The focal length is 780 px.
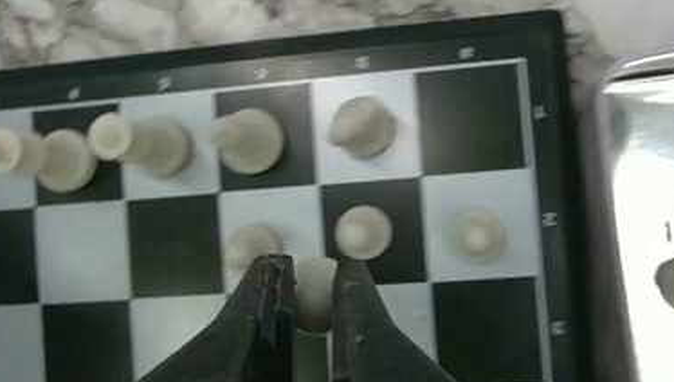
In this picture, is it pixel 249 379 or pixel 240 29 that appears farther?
pixel 240 29

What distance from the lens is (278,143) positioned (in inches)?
9.34

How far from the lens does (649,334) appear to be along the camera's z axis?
23.7cm

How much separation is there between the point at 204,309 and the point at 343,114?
0.245 ft

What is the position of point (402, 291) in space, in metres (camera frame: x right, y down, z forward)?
(0.020, 0.030, 0.236)

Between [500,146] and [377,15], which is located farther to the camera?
[377,15]

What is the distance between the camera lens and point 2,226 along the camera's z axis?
0.26 m

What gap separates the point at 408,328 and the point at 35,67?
0.487 feet

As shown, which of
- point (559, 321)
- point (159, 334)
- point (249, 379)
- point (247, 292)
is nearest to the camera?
point (249, 379)

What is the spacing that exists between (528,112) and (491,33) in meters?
0.03

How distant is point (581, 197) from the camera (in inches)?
9.02

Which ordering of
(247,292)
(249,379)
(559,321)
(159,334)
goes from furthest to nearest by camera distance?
1. (159,334)
2. (559,321)
3. (247,292)
4. (249,379)

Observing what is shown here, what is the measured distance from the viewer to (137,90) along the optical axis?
25.2 cm

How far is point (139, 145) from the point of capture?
0.789 ft

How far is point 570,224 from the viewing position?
228 mm

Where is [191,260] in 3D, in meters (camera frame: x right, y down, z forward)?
(-0.046, 0.022, 0.247)

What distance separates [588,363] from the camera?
0.23 meters

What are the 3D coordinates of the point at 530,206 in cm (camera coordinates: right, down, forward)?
(5.7, 0.4, 23.0)

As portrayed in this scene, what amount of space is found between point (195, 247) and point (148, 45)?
74 millimetres

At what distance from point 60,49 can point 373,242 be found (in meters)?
0.13

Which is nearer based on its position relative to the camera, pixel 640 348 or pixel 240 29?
pixel 640 348

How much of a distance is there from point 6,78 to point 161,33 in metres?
0.05

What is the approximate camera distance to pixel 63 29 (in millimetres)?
275
